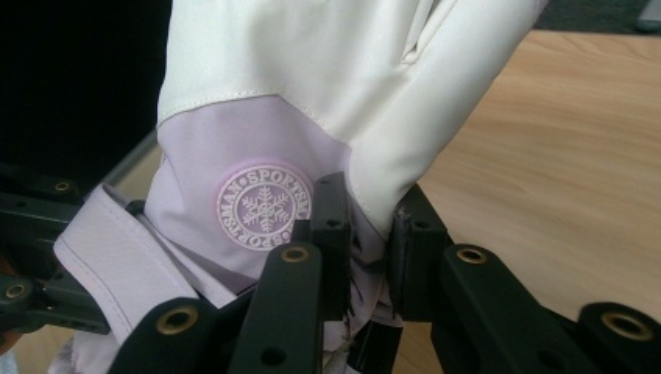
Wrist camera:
viewer distance to the glove near (312,63)	8.7cm
the round snowflake badge near (264,206) camera range	9.3cm
the surface at (607,234) or the surface at (111,271) nearer camera	the surface at (111,271)
the surface at (504,153) depth beyond the surface at (44,204)	15.6cm
